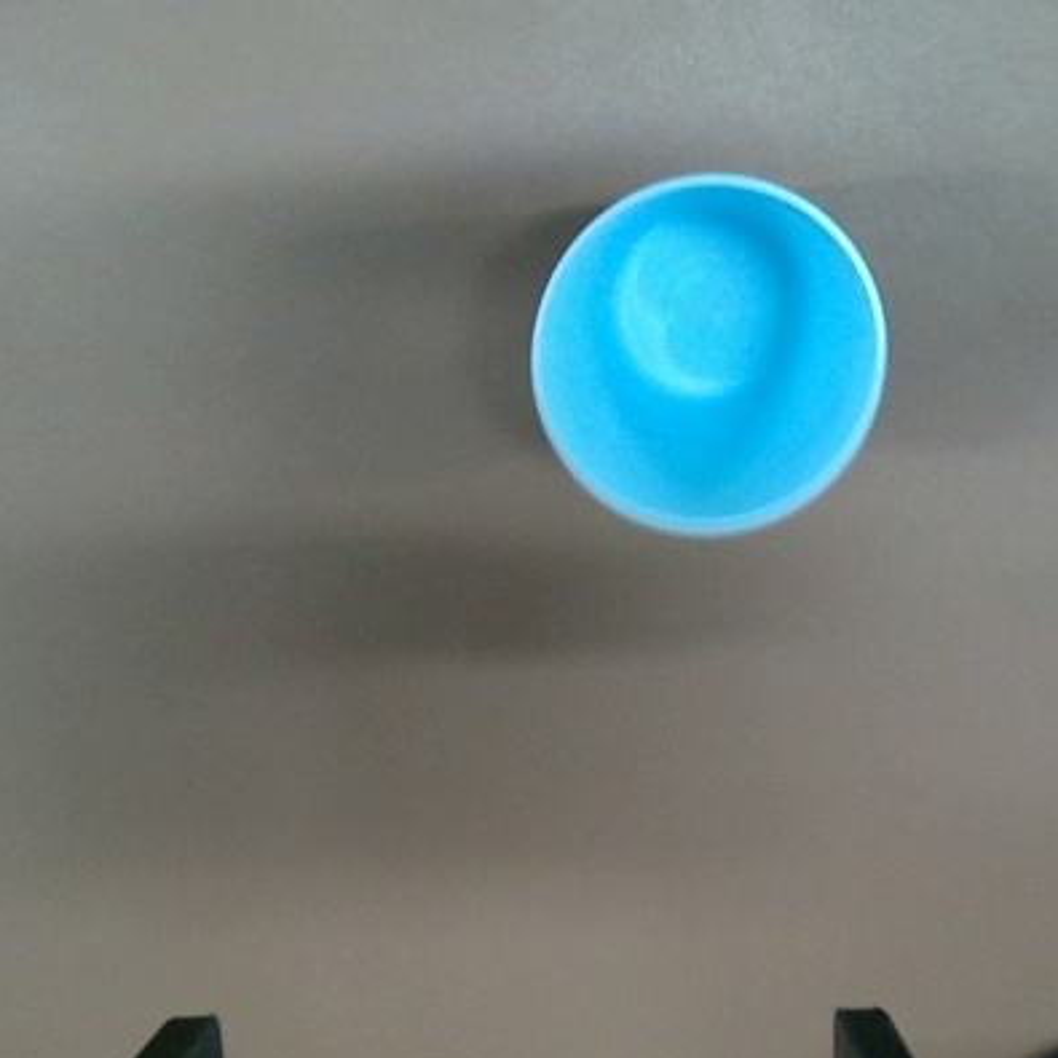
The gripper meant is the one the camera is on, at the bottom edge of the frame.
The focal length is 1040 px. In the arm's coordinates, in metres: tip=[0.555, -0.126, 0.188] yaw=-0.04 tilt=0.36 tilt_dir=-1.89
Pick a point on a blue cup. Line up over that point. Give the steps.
Blue cup: at (711, 322)
Where the gripper would land: (621, 570)
Error right in the picture ≈ 0.026 m
Error up in the picture ≈ 0.078 m
Picture right, in the arm's axes = (cos(yaw), sin(yaw)) = (cos(-0.04), sin(-0.04)) = (0.999, -0.040)
Picture up, in the arm's axes = (-sin(yaw), cos(yaw)) = (0.040, 0.999)
Move = error right · picture right + error up · picture up = 0.026 · (0.999, -0.040) + 0.078 · (0.040, 0.999) = (0.029, 0.077) m
Target = tip + move = (0.555, -0.126) + (0.029, 0.077) = (0.584, -0.049) m
Distance to move = √(0.029² + 0.077²) = 0.082 m
Already lined up (within 0.02 m)? 0.082 ≥ 0.02, so no
